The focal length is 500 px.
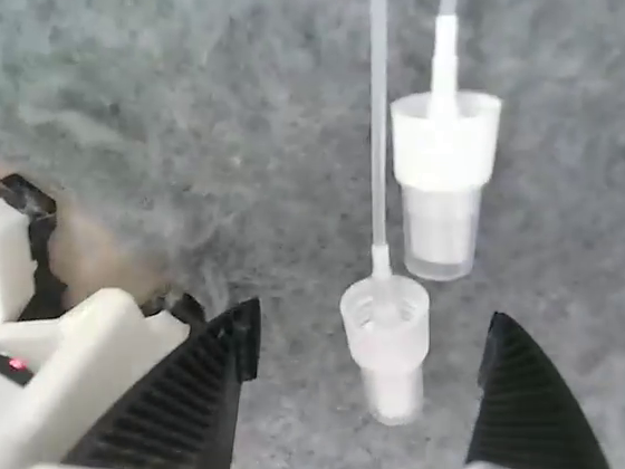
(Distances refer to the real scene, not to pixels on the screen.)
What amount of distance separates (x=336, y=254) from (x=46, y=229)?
0.280 feet

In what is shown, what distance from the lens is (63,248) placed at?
152 millimetres

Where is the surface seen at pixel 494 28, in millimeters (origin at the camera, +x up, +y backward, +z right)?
(46, -112, 41)

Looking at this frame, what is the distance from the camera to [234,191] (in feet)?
0.452

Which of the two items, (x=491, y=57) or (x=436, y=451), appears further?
(x=436, y=451)

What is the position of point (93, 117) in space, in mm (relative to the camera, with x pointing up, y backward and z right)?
(31, -134, -57)

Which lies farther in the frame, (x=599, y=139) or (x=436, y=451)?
(x=436, y=451)

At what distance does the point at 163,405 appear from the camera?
0.307 feet

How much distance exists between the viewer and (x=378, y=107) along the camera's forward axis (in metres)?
0.123

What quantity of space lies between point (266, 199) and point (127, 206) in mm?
40

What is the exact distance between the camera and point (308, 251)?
0.143 m

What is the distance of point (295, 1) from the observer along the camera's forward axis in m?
0.115

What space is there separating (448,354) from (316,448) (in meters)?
0.060

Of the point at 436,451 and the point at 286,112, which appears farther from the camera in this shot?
the point at 436,451

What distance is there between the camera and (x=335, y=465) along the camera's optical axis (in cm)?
17.7

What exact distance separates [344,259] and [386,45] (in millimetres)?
57

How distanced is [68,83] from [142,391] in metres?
0.082

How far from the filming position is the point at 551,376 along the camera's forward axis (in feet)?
0.333

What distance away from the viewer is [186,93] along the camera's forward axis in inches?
5.03

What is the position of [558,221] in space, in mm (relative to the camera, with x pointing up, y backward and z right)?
(3, -130, 64)

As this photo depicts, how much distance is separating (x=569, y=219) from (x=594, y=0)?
0.051 metres
